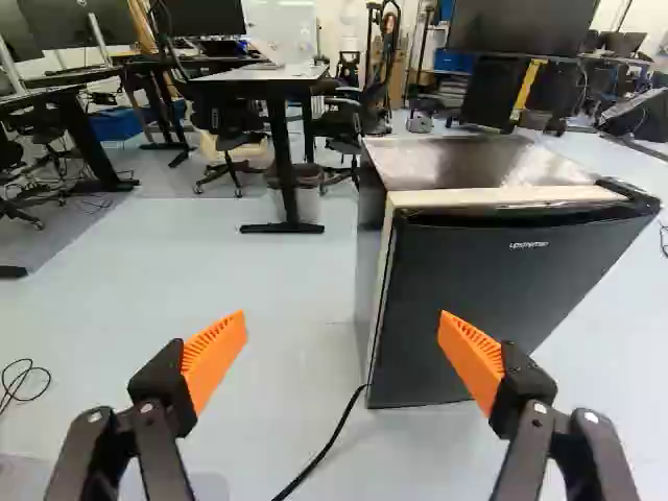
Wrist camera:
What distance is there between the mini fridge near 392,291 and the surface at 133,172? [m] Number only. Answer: 3.14
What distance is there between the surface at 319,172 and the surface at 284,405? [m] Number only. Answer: 1.24
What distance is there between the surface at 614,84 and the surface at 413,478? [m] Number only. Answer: 6.52
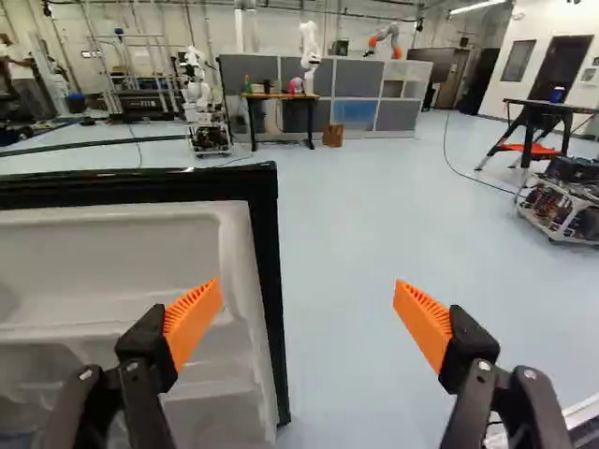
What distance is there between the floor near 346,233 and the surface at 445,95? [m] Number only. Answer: 8.81
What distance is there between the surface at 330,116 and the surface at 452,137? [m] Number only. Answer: 2.51
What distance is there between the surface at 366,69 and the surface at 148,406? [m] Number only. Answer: 4.49
